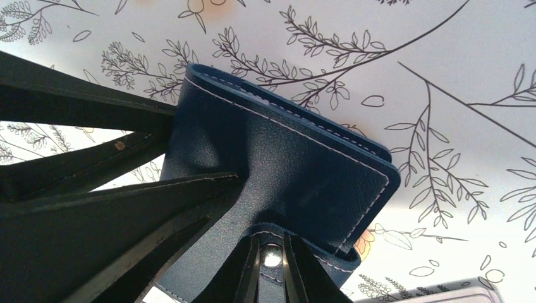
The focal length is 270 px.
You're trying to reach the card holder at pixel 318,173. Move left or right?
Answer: With respect to the fingers, the card holder at pixel 318,173 is located on the right.
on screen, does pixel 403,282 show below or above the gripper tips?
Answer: In the picture, pixel 403,282 is below the gripper tips.
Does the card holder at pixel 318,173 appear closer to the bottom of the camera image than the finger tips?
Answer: No.
